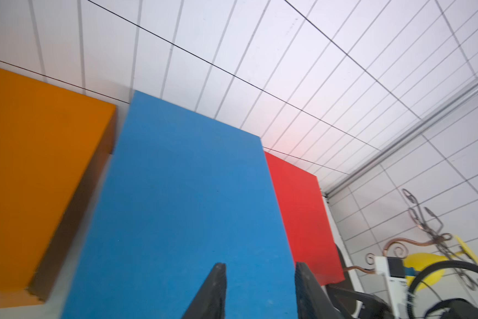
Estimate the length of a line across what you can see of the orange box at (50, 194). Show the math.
Actual size ≈ 34.4 cm
Edge pixels: (50, 85), (50, 292)
Size in the image = 292 - 85 = 207 px
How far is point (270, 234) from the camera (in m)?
0.292
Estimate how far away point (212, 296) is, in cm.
7.4
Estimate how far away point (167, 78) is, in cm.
40.5
